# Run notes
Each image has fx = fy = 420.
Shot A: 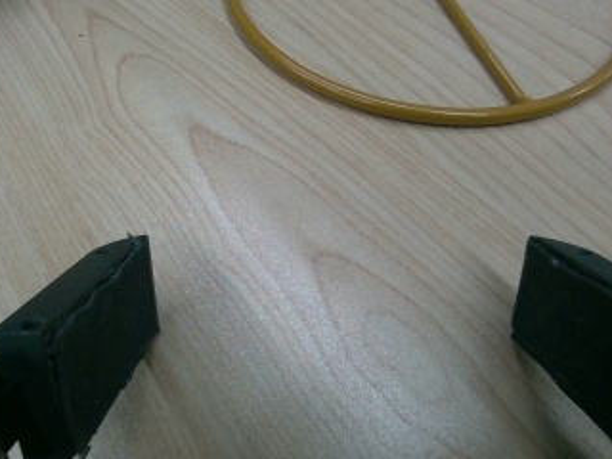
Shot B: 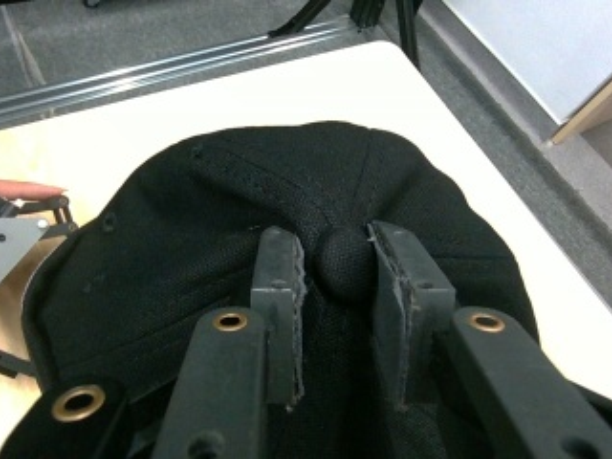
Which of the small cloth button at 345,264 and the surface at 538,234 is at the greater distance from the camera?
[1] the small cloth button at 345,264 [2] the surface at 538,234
2
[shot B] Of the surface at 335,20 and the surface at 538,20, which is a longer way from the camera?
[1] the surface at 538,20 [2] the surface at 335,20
2
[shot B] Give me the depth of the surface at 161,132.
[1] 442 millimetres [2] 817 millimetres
1
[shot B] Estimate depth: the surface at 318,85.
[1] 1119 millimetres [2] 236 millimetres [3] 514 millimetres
3
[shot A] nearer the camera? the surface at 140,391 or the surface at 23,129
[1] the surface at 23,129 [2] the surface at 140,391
2
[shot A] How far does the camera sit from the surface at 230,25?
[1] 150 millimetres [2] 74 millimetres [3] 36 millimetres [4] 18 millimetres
1
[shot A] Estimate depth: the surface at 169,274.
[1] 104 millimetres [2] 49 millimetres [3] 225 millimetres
1
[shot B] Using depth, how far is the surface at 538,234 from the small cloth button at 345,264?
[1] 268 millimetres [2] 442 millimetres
2
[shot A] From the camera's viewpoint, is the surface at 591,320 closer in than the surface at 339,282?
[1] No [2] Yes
2
